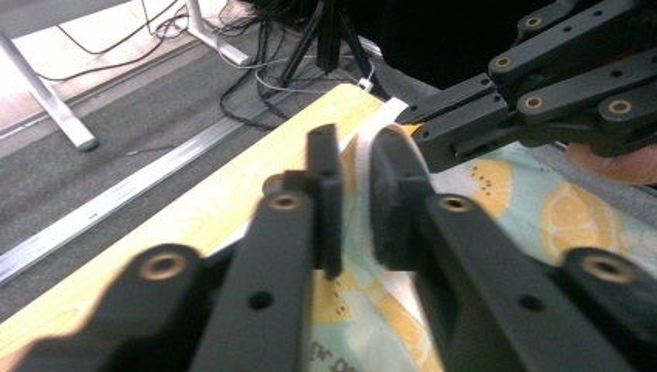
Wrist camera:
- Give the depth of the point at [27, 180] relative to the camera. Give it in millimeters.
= 1142
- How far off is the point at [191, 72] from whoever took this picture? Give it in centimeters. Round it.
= 156
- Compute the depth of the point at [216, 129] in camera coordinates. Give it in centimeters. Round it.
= 137
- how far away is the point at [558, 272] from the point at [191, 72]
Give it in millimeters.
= 1738
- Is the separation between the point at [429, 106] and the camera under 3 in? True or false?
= false
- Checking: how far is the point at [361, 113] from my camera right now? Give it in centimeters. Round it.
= 56
